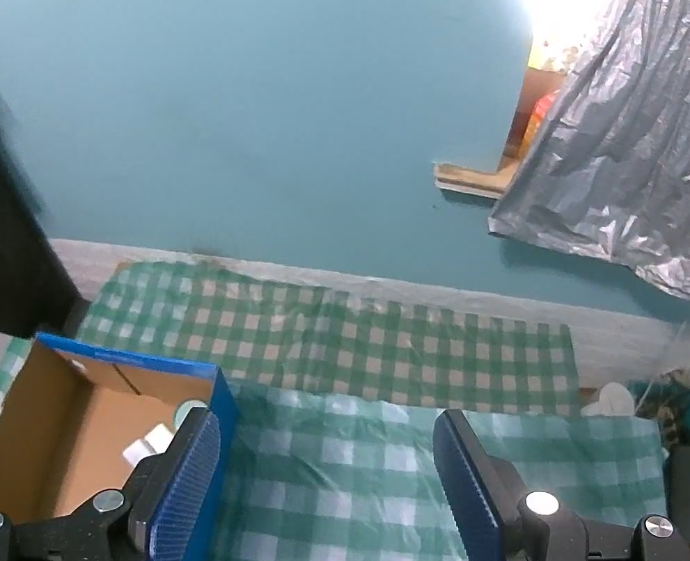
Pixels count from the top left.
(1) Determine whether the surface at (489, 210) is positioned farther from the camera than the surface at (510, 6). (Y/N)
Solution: Y.
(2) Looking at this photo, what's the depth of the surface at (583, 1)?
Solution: Approximately 0.460 m.
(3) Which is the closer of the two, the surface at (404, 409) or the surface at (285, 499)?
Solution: The nearer one is the surface at (285, 499).
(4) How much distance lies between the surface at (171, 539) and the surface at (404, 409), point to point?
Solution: 0.423 m
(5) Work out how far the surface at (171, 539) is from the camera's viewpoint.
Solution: Estimated at 0.072 m.
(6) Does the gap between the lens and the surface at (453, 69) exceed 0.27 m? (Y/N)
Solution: Y.
